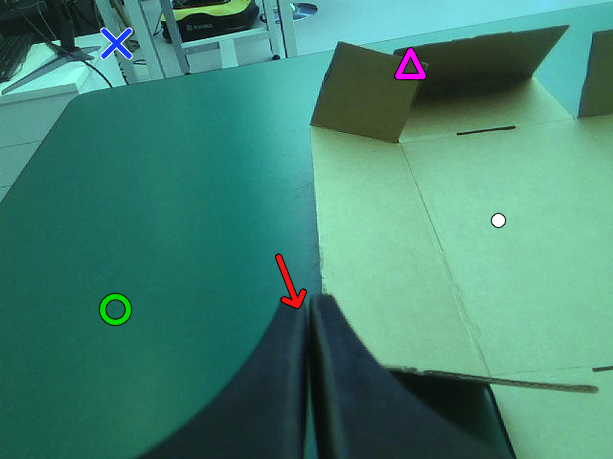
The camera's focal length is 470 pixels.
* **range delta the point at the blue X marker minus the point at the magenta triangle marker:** 101.7 cm
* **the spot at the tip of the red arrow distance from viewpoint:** 10.8 cm
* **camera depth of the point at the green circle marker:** 36.9 cm
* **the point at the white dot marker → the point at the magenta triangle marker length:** 15.4 cm
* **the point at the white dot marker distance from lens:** 38.4 cm
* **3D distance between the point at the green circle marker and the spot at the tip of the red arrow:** 30.3 cm
